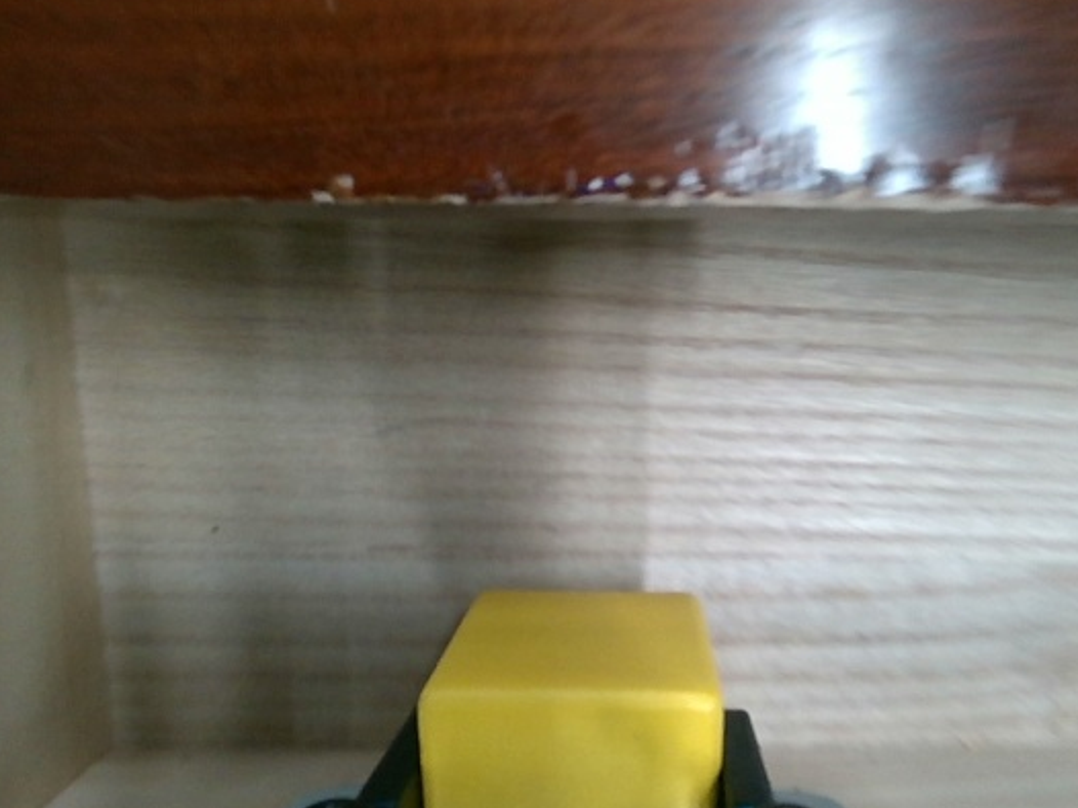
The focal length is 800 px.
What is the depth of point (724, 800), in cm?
13.1
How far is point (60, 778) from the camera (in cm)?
18.6
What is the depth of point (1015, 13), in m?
0.11
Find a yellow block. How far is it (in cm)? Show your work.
Position in the image: (572, 708)
Opposite edges: (423, 773), (718, 773)
Span in the image = 718 - 423 = 295 px
True span ~ 4.8 cm
Distance = focal length * true span / span in the image = 800 * 4.8 / 295 = 13.0 cm
